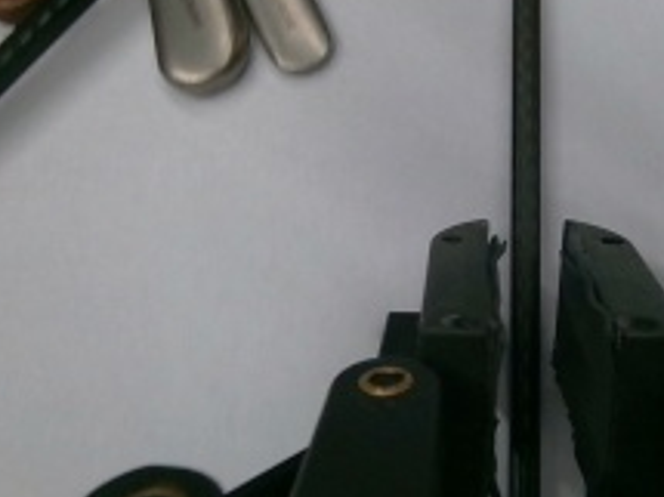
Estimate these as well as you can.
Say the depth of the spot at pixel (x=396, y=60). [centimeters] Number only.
13
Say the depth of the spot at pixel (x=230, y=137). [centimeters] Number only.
13
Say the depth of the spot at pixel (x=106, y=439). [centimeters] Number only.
12
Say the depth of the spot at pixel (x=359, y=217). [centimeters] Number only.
12
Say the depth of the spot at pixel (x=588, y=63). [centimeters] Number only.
12
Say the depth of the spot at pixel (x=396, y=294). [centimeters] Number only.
11
